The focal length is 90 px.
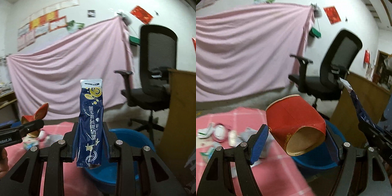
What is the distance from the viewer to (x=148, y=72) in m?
0.489

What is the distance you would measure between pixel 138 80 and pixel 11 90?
1.843 m

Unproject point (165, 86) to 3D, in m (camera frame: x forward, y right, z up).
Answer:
(0.494, 0.450, 0.081)

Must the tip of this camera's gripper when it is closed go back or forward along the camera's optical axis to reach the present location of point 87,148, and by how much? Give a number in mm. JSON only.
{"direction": "back", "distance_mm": 37}

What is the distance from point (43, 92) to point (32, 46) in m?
0.720

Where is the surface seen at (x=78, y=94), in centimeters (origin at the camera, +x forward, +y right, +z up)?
(111.1, -23.3, 4.0)

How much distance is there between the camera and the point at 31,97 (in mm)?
1049

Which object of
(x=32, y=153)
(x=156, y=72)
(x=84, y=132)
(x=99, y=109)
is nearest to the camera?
(x=32, y=153)

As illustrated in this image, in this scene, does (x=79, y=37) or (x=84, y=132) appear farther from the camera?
(x=79, y=37)

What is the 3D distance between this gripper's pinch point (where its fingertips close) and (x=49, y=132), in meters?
0.337

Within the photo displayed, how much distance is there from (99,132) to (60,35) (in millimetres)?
1281

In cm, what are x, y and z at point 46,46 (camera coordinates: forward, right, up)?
(95.5, -66.7, 69.5)

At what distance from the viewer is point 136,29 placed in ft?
2.960

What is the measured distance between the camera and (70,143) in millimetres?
75

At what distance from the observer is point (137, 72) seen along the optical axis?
107.8 cm

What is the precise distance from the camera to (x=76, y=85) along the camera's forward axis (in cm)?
108.5

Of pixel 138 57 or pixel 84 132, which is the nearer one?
pixel 84 132

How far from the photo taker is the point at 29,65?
0.941 metres

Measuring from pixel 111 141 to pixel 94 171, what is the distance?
236mm

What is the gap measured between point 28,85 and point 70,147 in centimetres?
134.3

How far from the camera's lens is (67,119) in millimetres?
1225

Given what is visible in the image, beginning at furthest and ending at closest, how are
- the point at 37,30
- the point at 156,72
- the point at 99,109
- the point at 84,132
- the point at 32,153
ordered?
the point at 37,30
the point at 156,72
the point at 99,109
the point at 84,132
the point at 32,153

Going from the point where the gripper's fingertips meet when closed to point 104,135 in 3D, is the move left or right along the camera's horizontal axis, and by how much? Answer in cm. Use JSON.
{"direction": "right", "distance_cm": 2.0}

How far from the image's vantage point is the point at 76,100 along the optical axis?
3.674 feet

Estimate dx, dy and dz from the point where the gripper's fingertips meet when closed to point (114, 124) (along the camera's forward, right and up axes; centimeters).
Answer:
(105.2, 22.9, -31.2)

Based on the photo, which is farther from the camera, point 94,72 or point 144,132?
point 94,72

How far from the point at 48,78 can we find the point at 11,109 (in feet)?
3.344
